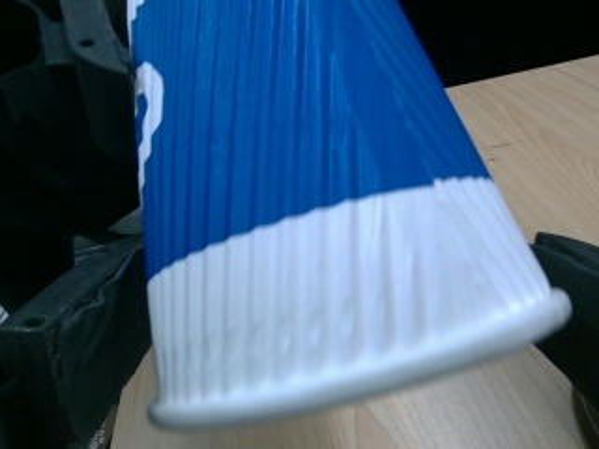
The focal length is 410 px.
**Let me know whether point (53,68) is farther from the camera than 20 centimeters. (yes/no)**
no

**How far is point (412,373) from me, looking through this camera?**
approximately 5.0 centimeters

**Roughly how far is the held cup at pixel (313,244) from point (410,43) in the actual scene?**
approximately 3.9 centimeters

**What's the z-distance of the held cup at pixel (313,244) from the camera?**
approximately 5.4 centimeters

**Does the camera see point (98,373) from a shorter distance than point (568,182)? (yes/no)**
yes

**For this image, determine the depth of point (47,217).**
approximately 28.5 centimeters

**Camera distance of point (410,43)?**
approximately 6.8 centimeters

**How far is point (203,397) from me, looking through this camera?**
approximately 5.7 centimeters

